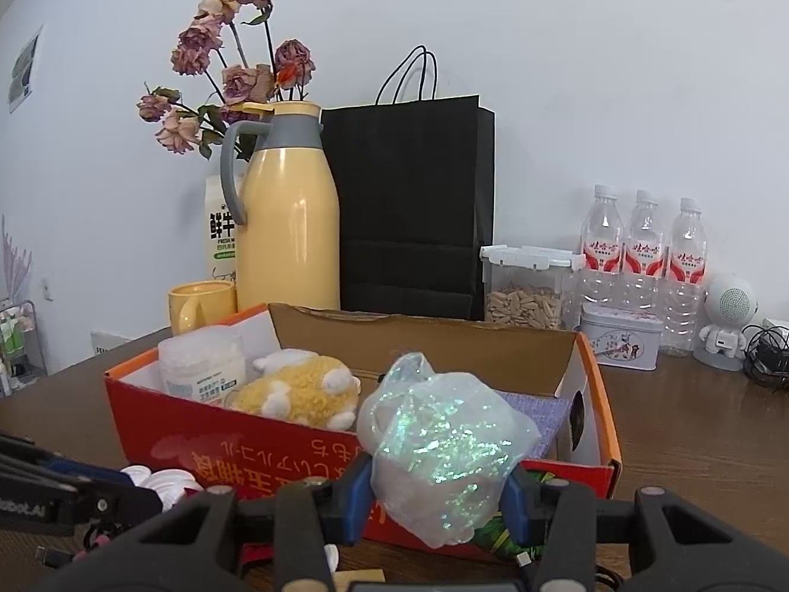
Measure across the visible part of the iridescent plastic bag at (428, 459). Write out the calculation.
Real span ≈ 4.9 cm
Opposite edges: (388, 513), (484, 384)
Apparent span = √((484 - 388)² + (513 - 384)²) = 161 px
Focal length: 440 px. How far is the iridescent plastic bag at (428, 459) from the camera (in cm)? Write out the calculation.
Distance = focal length × real span / apparent span = 440 × 4.9 / 161 = 13.4 cm
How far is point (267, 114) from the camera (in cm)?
45.4
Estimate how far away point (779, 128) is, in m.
0.440
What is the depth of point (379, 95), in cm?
62.3
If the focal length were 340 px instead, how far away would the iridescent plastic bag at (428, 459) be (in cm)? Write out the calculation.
Distance = focal length × real span / apparent span = 340 × 4.9 / 161 = 10.3 cm
